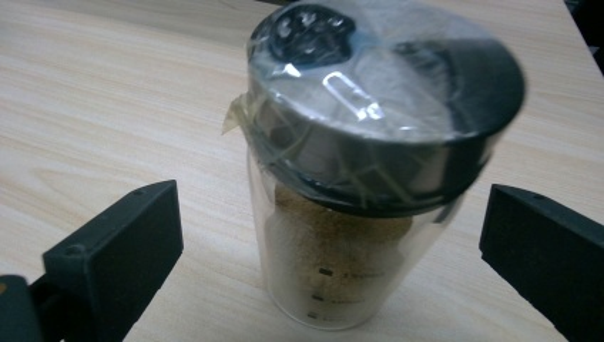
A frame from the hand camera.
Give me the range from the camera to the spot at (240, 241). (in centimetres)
approximately 13 cm

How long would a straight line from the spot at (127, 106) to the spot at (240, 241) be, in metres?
approximately 0.12 m

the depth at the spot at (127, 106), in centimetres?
approximately 18 cm

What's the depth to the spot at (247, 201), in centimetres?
approximately 14 cm

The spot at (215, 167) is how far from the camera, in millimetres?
approximately 155 mm

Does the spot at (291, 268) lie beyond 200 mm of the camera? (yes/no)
no

